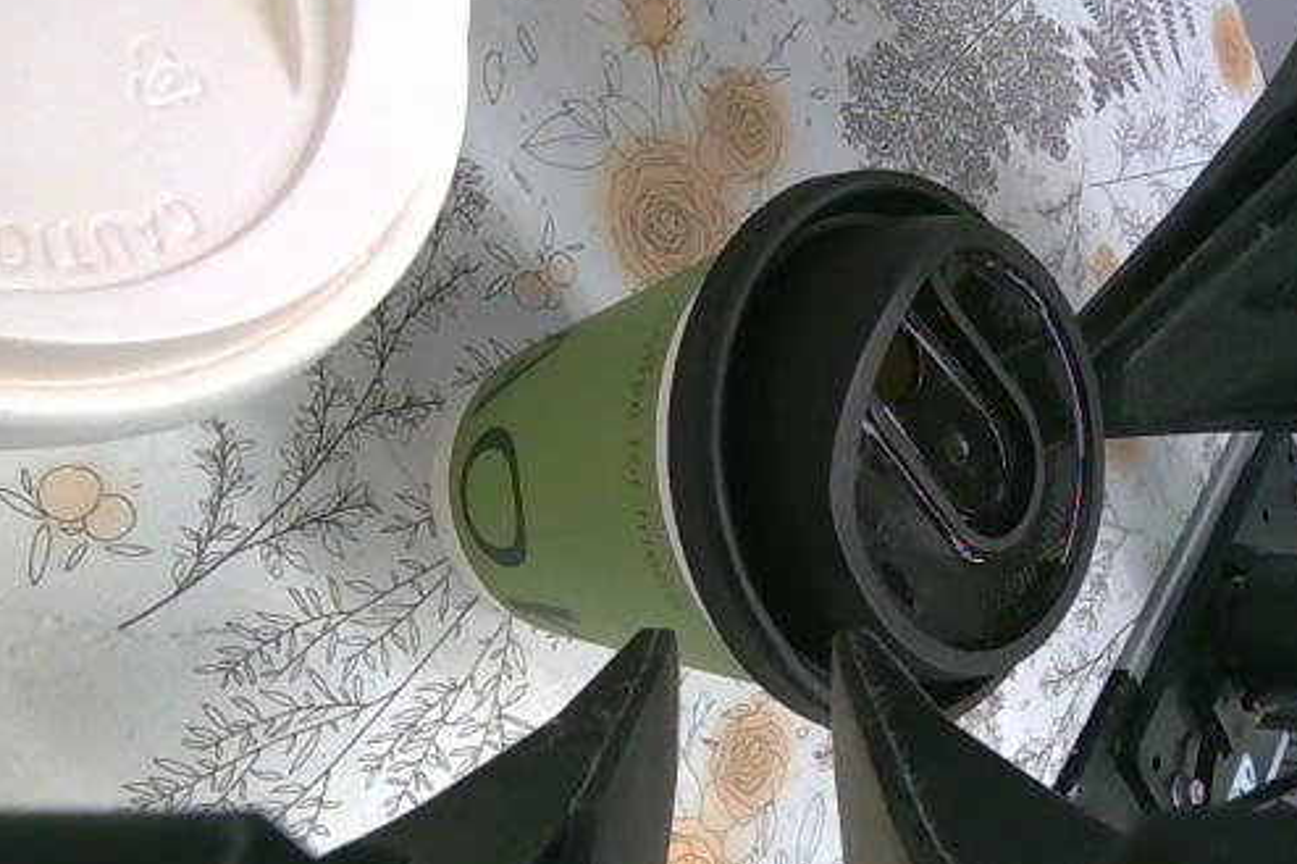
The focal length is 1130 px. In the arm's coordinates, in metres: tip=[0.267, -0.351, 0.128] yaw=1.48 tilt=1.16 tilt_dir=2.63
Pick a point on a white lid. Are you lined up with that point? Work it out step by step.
White lid: pixel (61, 87)
Spot straight below the gripper: (719, 637)
Gap right in the picture ≈ -0.084 m
Gap up in the picture ≈ 0.047 m
Picture right, in the arm's axes = (cos(yaw), sin(yaw)) = (cos(1.48), sin(1.48)) = (0.091, 0.996)
Picture up, in the arm's axes = (-sin(yaw), cos(yaw)) = (-0.996, 0.091)
Move = gap right · picture right + gap up · picture up = -0.084 · (0.091, 0.996) + 0.047 · (-0.996, 0.091) = (-0.054, -0.079) m
Goal = tip + move = (0.267, -0.351) + (-0.054, -0.079) = (0.213, -0.430) m
Length of the move = √((-0.054)² + (-0.079)²) = 0.096 m
Lined up (within 0.02 m)? 0.096 ≥ 0.02, so no
